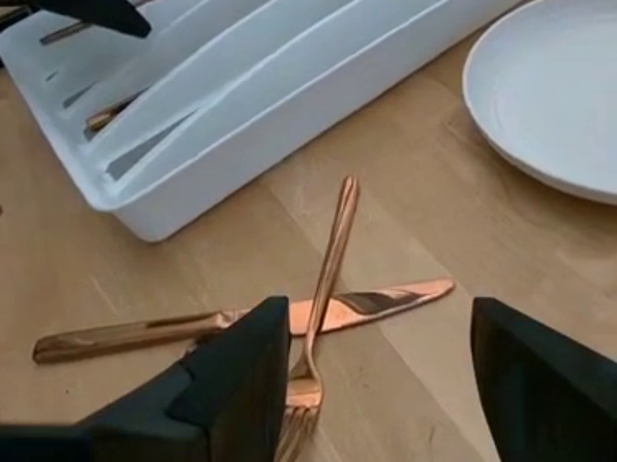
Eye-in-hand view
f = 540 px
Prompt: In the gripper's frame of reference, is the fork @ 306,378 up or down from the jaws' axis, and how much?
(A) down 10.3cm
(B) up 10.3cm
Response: (A) down 10.3cm

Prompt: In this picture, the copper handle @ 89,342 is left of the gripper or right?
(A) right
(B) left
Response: (B) left

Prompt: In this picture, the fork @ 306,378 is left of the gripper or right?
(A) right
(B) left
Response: (B) left

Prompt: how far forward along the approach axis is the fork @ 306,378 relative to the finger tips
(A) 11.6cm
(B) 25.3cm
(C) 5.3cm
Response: (A) 11.6cm

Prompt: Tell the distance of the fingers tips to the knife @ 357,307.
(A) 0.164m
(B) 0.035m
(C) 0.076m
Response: (A) 0.164m

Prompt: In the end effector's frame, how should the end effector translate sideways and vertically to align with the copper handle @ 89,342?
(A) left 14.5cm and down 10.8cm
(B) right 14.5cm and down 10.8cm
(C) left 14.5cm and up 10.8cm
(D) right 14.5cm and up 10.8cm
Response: (A) left 14.5cm and down 10.8cm

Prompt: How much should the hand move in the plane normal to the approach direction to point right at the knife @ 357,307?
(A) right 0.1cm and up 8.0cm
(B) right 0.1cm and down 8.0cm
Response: (B) right 0.1cm and down 8.0cm

